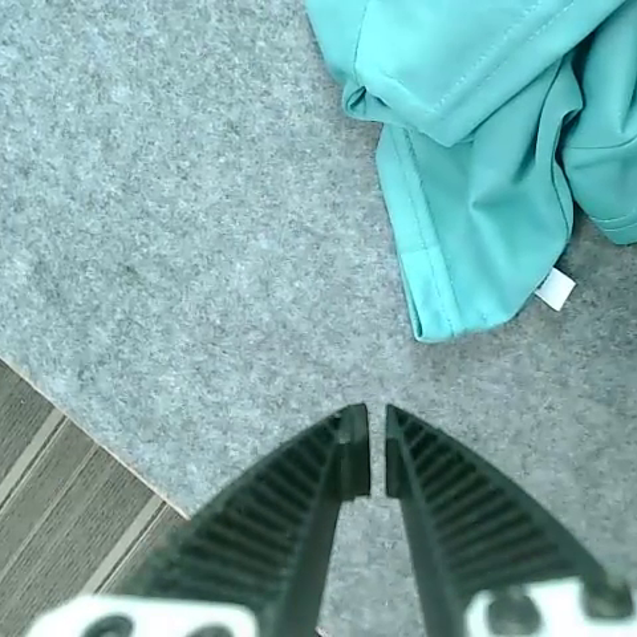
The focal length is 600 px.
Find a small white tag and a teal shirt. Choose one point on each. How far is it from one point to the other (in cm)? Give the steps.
Small white tag: at (558, 285), depth ≈ 24.2 cm
Teal shirt: at (516, 116), depth ≈ 21.4 cm
Offset in the image plane ≈ 6.3 cm
Depth offset = 24.2 - 21.4 = 2.8 cm
Total distance = √(offset in the image plane² + depth offset²) = √(6.3² + 2.8²) = 6.9 cm
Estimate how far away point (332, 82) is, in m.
0.262
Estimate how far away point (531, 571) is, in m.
0.083
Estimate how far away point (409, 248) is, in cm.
25.7
